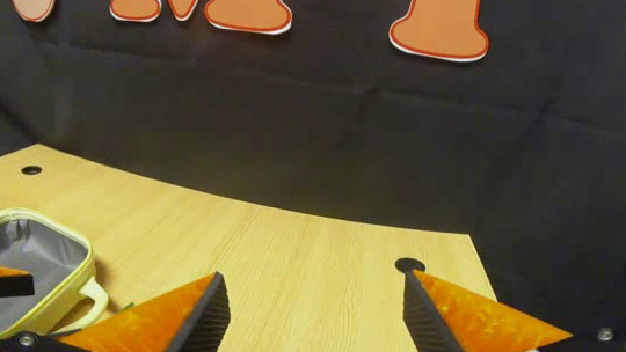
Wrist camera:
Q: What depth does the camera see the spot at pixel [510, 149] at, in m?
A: 0.575 m
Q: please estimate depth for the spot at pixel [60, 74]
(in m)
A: 0.655 m
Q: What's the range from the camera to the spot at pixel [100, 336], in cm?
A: 9.7 cm
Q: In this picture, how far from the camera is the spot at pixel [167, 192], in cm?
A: 72.2 cm
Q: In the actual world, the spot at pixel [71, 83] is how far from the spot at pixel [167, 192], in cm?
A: 34.8 cm
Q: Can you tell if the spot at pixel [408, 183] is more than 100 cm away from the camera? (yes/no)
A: no
